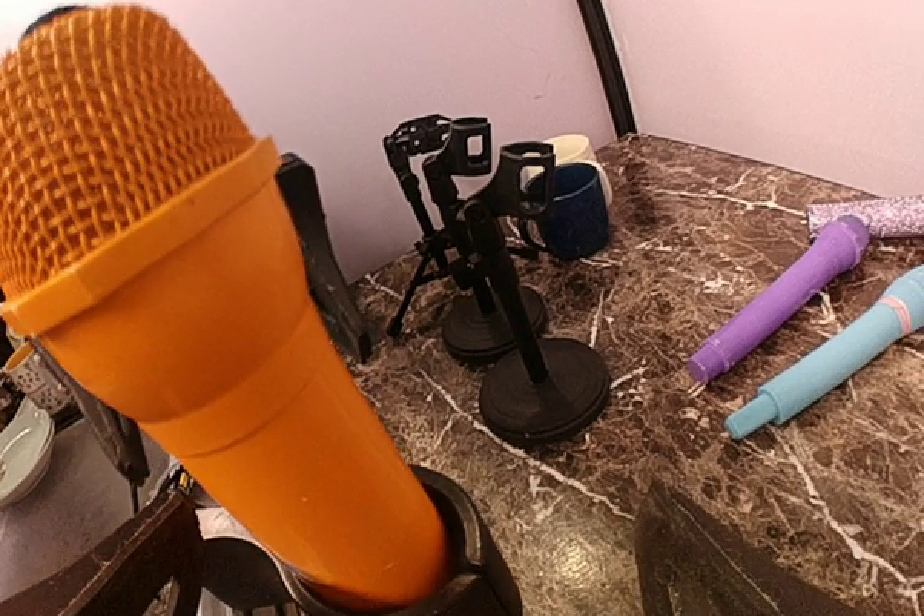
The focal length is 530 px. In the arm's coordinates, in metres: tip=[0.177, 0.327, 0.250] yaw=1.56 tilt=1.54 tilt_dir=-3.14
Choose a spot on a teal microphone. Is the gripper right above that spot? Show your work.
Teal microphone: pixel (806, 381)
Spot straight below the gripper: below the image
Offset right in the image ≈ 0.210 m
Offset up in the image ≈ 0.162 m
Image right, in the arm's axes = (cos(yaw), sin(yaw)) = (cos(1.56), sin(1.56)) = (0.011, 1.000)
Image up, in the arm's axes = (-sin(yaw), cos(yaw)) = (-1.000, 0.011)
Move = offset right * image right + offset up * image up = 0.210 * (0.011, 1.000) + 0.162 * (-1.000, 0.011) = (-0.160, 0.212) m
Target = tip + move = (0.177, 0.327) + (-0.160, 0.212) = (0.017, 0.539) m
Length of the move = sqrt((-0.160)^2 + 0.212^2) = 0.266 m
Lined up (within 0.02 m)? 0.266 >= 0.02, so no
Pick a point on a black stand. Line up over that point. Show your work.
Black stand: pixel (547, 389)
Spot straight below the gripper: below the image
Offset right in the image ≈ 0.029 m
Offset up in the image ≈ 0.258 m
Image right, in the arm's axes = (cos(yaw), sin(yaw)) = (cos(1.56), sin(1.56)) = (0.011, 1.000)
Image up, in the arm's axes = (-sin(yaw), cos(yaw)) = (-1.000, 0.011)
Move = offset right * image right + offset up * image up = 0.029 * (0.011, 1.000) + 0.258 * (-1.000, 0.011) = (-0.258, 0.032) m
Target = tip + move = (0.177, 0.327) + (-0.258, 0.032) = (-0.081, 0.359) m
Length of the move = sqrt((-0.258)^2 + 0.032^2) = 0.260 m
Lined up before the move (within 0.02 m)? 0.260 >= 0.02, so no
